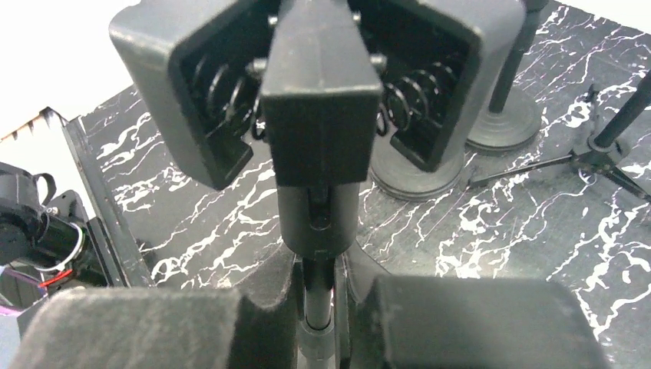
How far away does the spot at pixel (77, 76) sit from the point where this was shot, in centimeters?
59.3 centimeters
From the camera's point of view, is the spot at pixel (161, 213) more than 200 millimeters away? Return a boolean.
true
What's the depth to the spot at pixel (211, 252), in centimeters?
40.1 centimeters
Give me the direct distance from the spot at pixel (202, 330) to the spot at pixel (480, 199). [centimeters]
38.8 centimeters
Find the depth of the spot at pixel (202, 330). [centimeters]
3.2 centimeters
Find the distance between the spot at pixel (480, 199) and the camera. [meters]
0.373 meters
